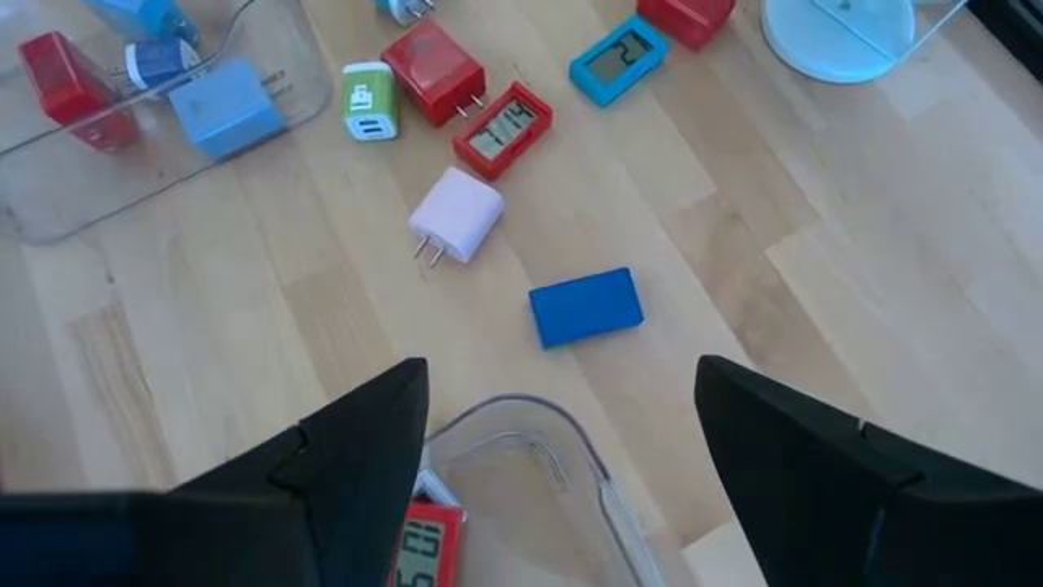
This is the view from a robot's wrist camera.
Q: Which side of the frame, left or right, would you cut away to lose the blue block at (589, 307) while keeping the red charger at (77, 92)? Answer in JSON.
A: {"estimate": "right"}
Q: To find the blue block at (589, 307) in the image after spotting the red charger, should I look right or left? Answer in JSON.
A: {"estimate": "right"}
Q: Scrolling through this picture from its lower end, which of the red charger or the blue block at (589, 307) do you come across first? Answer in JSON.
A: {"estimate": "the blue block"}
